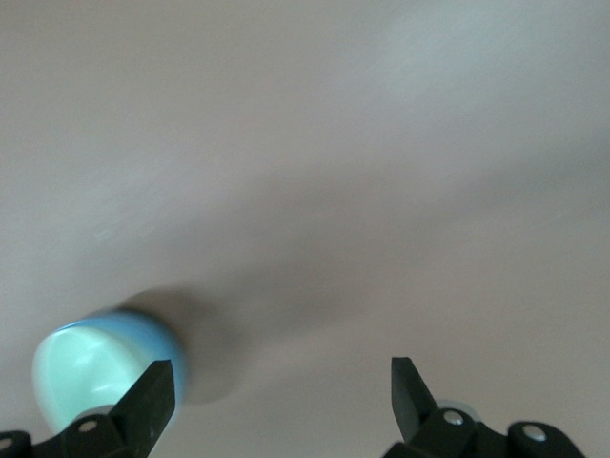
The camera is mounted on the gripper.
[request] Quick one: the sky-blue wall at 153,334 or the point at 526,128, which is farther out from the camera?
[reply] The sky-blue wall at 153,334
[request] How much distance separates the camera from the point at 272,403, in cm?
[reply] 37.6 cm
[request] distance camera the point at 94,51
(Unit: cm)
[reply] 30.7 cm
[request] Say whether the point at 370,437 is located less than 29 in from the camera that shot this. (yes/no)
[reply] Yes
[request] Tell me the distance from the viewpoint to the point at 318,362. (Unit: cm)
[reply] 35.6 cm
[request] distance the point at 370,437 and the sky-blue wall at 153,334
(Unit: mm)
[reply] 238 mm
